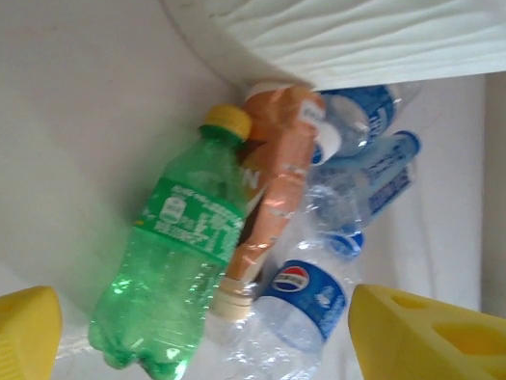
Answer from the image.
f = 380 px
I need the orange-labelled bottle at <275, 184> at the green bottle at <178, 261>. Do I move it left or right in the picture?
left
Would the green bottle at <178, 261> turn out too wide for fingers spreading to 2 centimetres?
yes
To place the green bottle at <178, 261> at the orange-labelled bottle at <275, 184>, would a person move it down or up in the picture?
up
